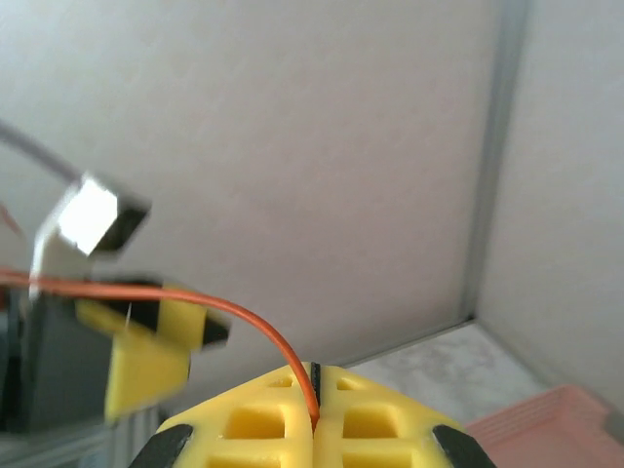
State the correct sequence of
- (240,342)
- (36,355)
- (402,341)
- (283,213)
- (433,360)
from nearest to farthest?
(36,355) → (283,213) → (240,342) → (433,360) → (402,341)

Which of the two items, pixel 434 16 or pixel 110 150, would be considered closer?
pixel 110 150

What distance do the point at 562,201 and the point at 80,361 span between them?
70.7cm

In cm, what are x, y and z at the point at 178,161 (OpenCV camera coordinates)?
(-19.2, -10.9, 55.2)

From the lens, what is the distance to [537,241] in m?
0.704

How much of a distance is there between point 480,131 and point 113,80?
0.621 meters

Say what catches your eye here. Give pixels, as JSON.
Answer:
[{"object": "red cable", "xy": [247, 316]}]

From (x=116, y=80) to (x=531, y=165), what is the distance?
0.671 meters

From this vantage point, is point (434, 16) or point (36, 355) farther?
point (434, 16)

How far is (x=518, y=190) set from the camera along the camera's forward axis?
0.722 metres

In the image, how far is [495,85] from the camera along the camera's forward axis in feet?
2.234

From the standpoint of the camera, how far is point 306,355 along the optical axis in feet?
2.719

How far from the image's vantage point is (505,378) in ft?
2.443

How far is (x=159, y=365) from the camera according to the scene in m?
0.180

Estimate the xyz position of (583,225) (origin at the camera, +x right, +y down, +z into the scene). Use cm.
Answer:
(43.3, -1.8, 60.9)

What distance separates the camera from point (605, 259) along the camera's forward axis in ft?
1.925

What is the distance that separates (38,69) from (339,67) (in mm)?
390

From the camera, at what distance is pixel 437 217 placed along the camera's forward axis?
78.7 cm
